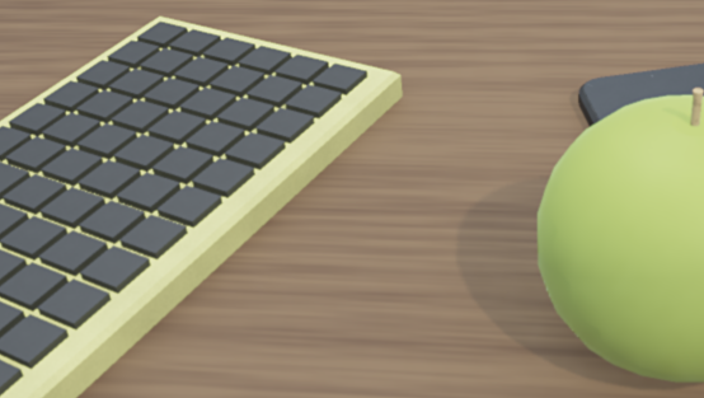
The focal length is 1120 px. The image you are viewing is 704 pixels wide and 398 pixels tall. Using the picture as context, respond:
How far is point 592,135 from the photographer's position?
30.7 cm

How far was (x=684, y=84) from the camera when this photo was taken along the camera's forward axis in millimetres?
437

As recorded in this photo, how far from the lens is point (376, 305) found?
0.362m

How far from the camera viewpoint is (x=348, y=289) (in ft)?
1.214

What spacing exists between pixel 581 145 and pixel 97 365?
160 millimetres

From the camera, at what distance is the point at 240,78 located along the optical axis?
0.458 metres

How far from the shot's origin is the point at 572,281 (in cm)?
29.6

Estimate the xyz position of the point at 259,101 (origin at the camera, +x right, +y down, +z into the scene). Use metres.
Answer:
(-0.036, -0.039, 0.445)

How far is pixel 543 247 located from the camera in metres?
0.309

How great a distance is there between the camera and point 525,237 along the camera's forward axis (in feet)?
1.256

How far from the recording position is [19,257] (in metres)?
0.374

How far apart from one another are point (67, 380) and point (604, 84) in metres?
0.236

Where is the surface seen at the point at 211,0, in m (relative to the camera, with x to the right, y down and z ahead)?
(-0.069, -0.098, 0.558)

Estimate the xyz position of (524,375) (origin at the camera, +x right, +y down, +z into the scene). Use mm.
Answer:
(51, 53, 330)
